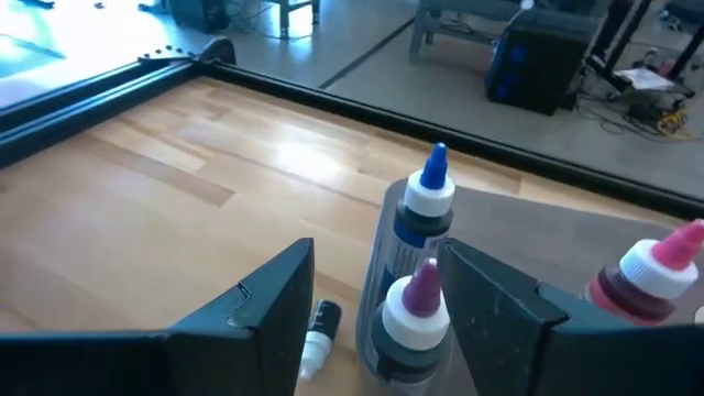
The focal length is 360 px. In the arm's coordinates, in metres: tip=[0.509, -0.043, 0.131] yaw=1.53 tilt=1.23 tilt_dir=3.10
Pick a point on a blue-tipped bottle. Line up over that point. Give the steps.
Blue-tipped bottle: pixel (425, 204)
Going straight down, the gripper lands at: (371, 361)
Offset right in the image ≈ 0.033 m
Offset up in the image ≈ 0.083 m
Image right, in the arm's axes = (cos(yaw), sin(yaw)) = (cos(1.53), sin(1.53)) = (0.041, 0.999)
Image up, in the arm's axes = (-sin(yaw), cos(yaw)) = (-0.999, 0.041)
Move = offset right · image right + offset up · image up = 0.033 · (0.041, 0.999) + 0.083 · (-0.999, 0.041) = (-0.082, 0.036) m
Target = tip + move = (0.509, -0.043) + (-0.082, 0.036) = (0.427, -0.007) m
Length of the move = √((-0.082)² + 0.036²) = 0.090 m
Already lined up (within 0.02 m)? 0.090 ≥ 0.02, so no
